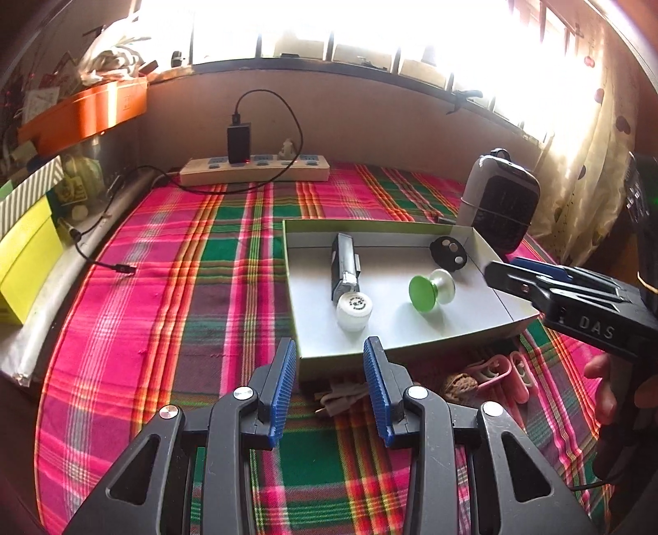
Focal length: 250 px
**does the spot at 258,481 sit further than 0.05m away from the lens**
yes

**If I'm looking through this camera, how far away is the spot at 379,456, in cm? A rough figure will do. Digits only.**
13

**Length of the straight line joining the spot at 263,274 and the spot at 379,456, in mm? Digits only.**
179

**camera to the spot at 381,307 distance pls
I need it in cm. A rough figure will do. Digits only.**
22

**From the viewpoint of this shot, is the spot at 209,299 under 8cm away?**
no

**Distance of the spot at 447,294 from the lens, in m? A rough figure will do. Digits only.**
0.21

